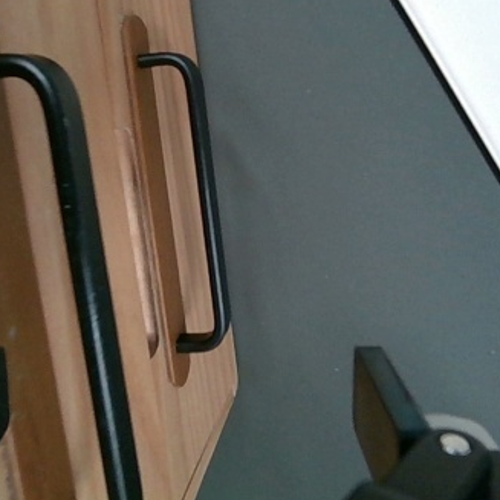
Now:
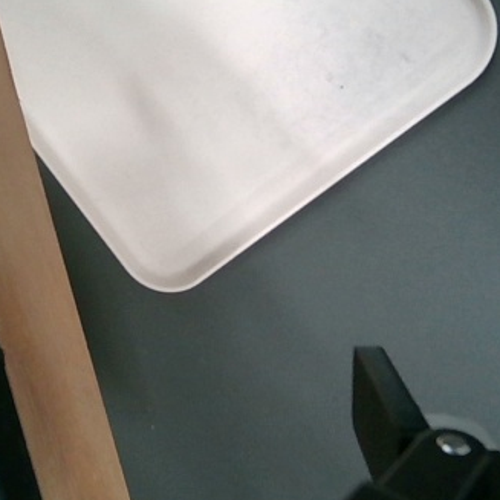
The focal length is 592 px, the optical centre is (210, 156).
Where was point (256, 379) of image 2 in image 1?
out of view
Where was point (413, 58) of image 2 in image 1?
out of view
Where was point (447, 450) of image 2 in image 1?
on the gripper
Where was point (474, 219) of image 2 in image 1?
out of view
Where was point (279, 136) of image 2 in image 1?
out of view
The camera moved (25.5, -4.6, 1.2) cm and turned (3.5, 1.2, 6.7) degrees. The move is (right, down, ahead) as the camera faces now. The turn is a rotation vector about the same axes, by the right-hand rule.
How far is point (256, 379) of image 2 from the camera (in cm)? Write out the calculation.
Same point in image 1: out of view, so can't triangulate
Depth ~ 38.9 cm
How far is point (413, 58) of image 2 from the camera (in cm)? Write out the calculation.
Same point in image 1: out of view, so can't triangulate
Depth ~ 33.9 cm
